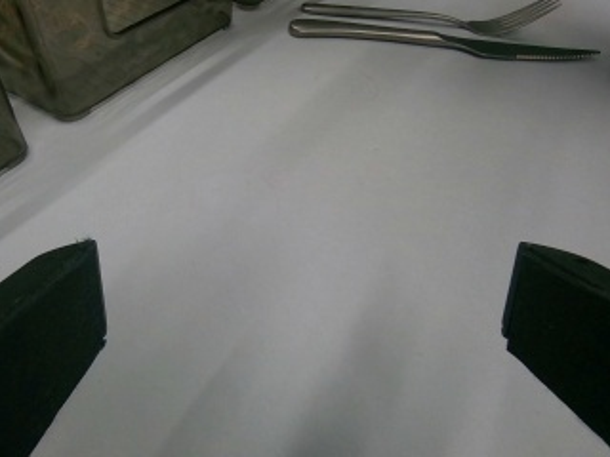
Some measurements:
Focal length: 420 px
<question>Need depth of the point at x=183, y=263 from the camera. Use centimetres.</question>
<answer>16.0</answer>
<question>Depth ordering question: the point at x=319, y=265 in front of the knife located at x=445, y=39 relative to the camera?</question>
<answer>Yes.</answer>
<question>Which is the more distant of the point at x=4, y=158 and the point at x=138, y=425?</question>
<answer>point at x=4, y=158</answer>
<question>Is the point at x=145, y=138 at less than 10 cm from the camera?</question>
<answer>No.</answer>
<question>Which has the lower depth value, the point at x=427, y=111 or the point at x=355, y=290?</question>
<answer>point at x=355, y=290</answer>
<question>What's the straight distance from the point at x=145, y=138 over to the knife located at x=445, y=39, in centimetres?</question>
<answer>22.6</answer>
<question>What is the true 3D distance from the point at x=4, y=158 to the point at x=138, y=425, in centimetres?</question>
<answer>13.1</answer>
